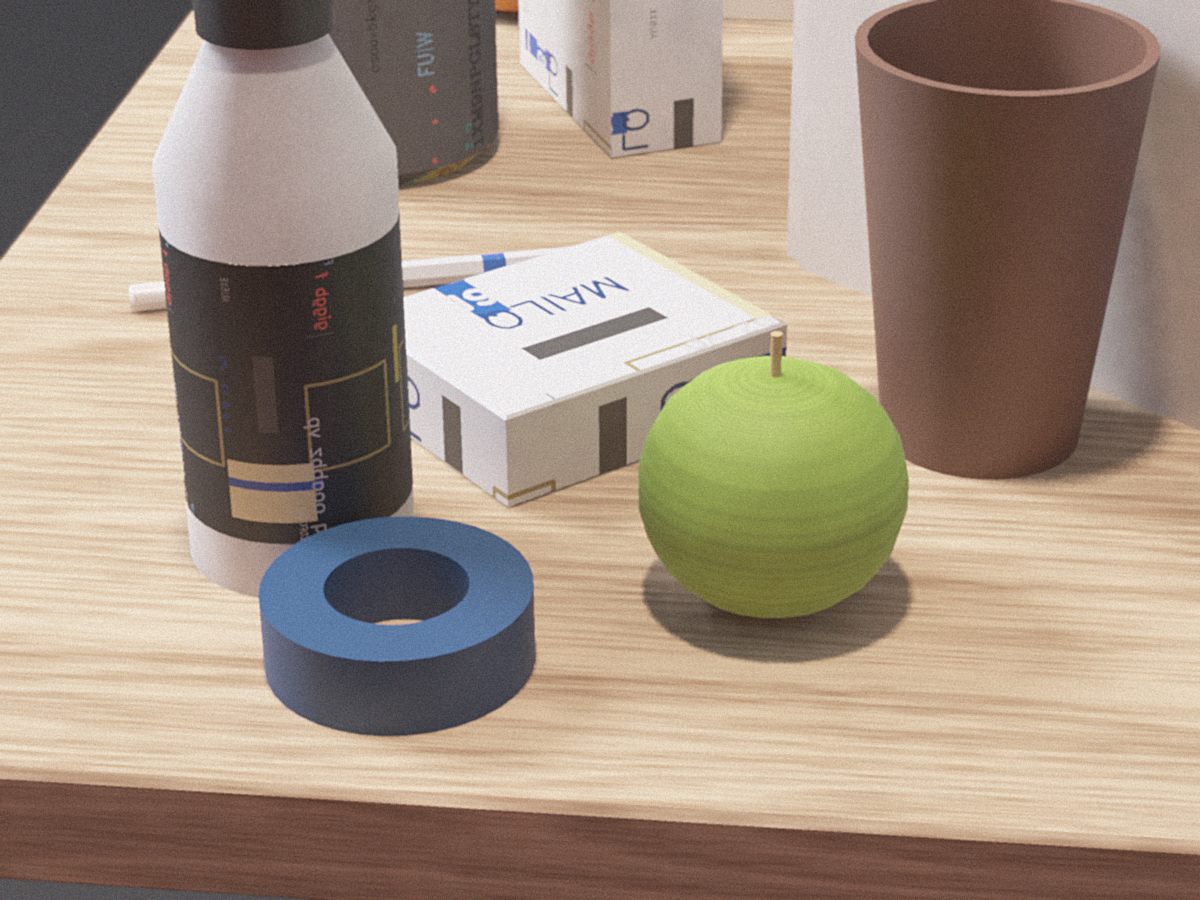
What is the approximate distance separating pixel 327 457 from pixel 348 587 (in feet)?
0.10

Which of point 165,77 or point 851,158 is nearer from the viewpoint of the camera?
point 851,158

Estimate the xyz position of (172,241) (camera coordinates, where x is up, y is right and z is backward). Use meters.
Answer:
(0.046, -0.093, -0.564)

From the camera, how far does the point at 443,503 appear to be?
634 millimetres

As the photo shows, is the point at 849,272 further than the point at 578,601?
Yes

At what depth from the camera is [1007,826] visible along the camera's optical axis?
0.52 metres

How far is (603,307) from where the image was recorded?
26.43 inches

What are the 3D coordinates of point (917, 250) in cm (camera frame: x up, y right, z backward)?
(4.7, 7.5, -61.4)

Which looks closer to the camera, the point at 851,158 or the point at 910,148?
the point at 910,148

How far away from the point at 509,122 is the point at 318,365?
30.3 cm

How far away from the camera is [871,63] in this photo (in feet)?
1.97

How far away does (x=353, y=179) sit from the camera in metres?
0.56

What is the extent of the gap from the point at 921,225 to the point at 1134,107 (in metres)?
0.06

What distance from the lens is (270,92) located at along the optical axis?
547mm

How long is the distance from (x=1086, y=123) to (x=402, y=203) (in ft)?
0.89

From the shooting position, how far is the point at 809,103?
0.73 metres

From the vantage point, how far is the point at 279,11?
0.54 meters
